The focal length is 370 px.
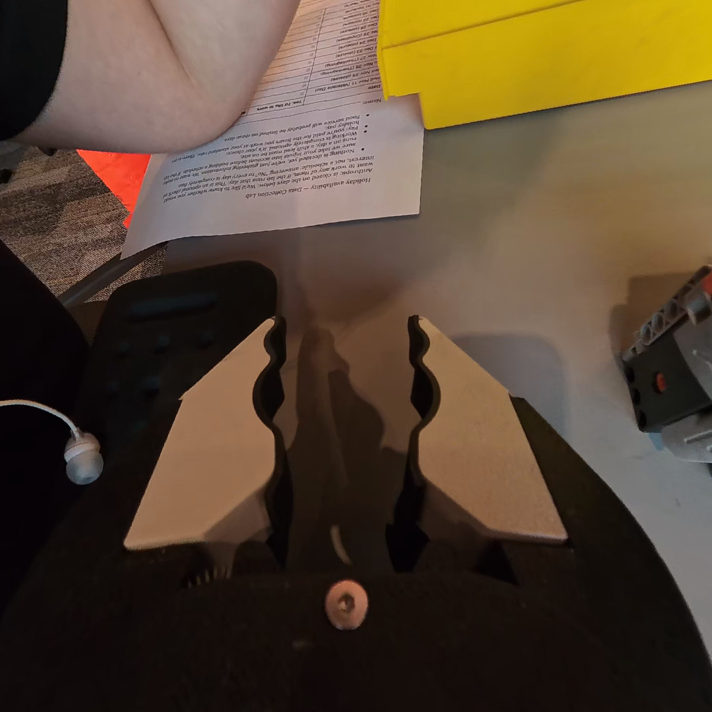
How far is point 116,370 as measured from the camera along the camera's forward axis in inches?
6.79

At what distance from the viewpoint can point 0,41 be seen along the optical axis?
15.6cm

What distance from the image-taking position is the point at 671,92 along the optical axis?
0.589 feet

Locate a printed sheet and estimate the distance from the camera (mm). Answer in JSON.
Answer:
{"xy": [294, 168], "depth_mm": 228}

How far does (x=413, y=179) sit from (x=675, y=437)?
0.164 m

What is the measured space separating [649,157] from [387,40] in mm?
132

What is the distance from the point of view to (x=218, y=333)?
167 mm

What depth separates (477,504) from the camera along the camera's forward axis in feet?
0.223

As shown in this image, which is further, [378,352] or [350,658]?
[378,352]

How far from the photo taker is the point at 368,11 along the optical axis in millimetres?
275

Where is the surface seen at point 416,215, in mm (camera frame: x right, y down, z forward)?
(31, -74, 191)

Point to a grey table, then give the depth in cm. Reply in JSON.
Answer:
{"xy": [531, 220], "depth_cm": 17.2}

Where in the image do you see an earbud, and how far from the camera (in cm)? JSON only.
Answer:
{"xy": [82, 461], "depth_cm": 14.5}

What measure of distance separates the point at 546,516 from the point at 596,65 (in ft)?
0.693

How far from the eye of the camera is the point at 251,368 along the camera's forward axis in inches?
4.05

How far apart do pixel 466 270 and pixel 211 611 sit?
0.159m

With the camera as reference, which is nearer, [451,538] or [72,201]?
[451,538]

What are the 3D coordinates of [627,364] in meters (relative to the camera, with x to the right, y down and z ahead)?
(0.100, 0.003, 0.137)

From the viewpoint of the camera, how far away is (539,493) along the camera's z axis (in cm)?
7.0
